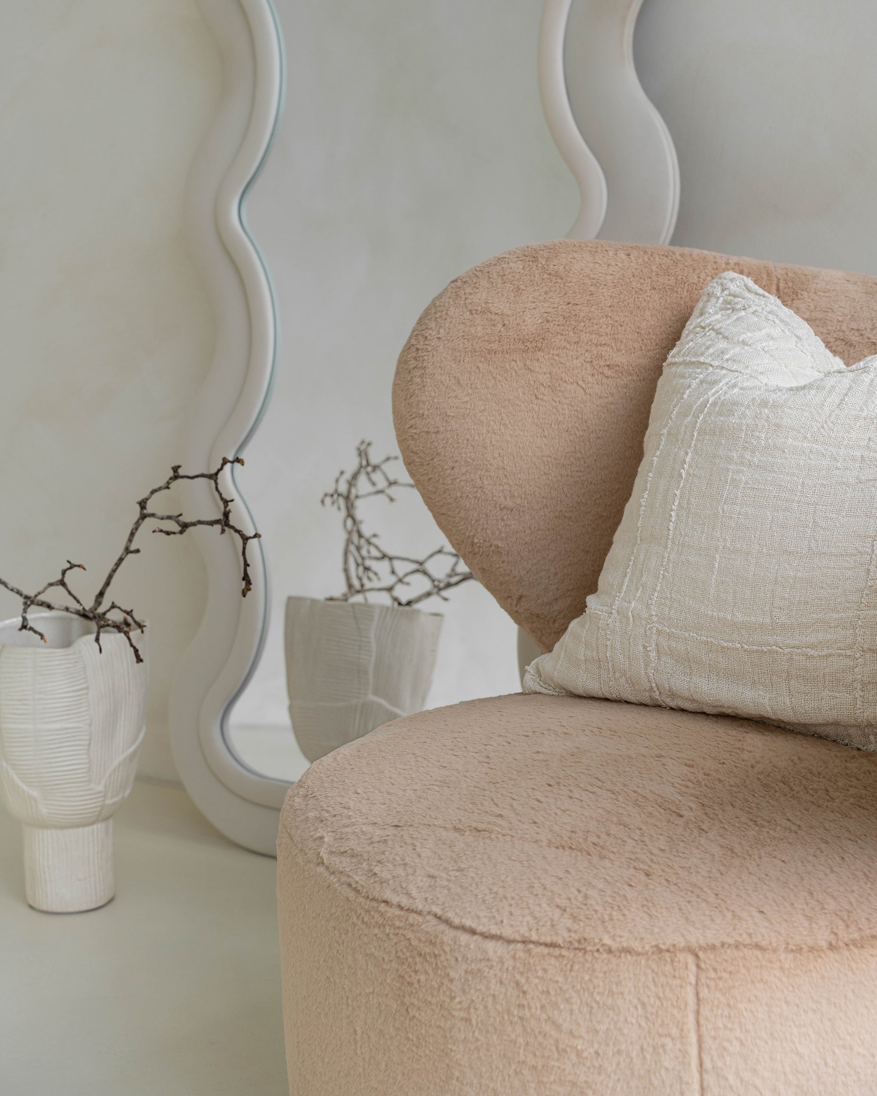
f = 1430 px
the vase pedestal foot real width (meters) = 0.11
the vase pedestal foot camera depth (meters) = 1.87
